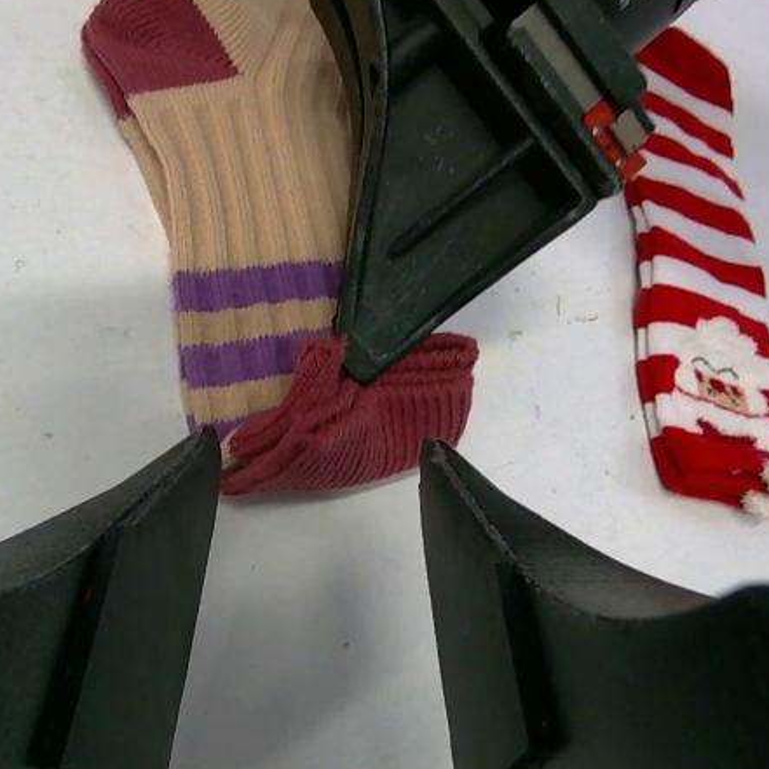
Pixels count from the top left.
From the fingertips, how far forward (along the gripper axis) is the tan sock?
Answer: About 5 inches.
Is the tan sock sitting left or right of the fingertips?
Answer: Left.
